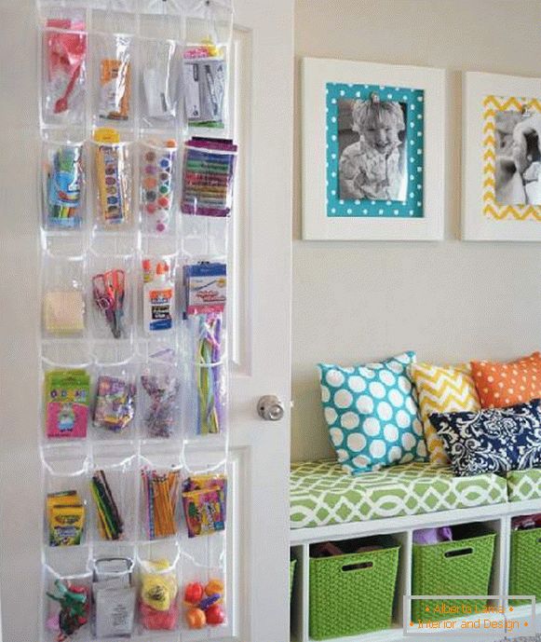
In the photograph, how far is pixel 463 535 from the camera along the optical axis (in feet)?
9.78

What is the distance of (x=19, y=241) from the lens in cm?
198

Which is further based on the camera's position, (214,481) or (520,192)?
(520,192)

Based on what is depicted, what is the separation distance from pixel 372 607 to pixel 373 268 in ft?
3.87

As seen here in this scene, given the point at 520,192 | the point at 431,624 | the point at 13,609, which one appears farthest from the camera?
the point at 520,192

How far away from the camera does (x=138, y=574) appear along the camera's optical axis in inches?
83.9

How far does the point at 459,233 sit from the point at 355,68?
2.43ft

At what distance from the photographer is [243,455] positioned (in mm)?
2236

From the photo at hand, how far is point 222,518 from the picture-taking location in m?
2.15

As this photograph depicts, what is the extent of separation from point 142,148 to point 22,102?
0.96ft

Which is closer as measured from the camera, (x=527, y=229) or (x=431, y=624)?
(x=431, y=624)

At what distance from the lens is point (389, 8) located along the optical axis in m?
3.06

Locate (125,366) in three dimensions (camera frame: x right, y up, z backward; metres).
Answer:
(-0.36, -0.11, -2.07)

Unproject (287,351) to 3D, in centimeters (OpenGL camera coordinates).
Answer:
(4, -8, -224)

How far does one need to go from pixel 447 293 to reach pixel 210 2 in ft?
5.12

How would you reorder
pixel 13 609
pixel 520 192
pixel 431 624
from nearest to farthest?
pixel 13 609 → pixel 431 624 → pixel 520 192

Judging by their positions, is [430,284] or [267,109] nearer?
[267,109]

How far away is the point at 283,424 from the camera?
7.39ft

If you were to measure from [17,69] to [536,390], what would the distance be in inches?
84.6

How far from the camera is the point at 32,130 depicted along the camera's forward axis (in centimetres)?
197

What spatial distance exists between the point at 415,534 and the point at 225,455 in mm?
929

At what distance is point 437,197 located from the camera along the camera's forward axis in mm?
3156

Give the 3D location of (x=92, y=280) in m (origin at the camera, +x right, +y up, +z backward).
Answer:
(-0.43, 0.10, -2.04)
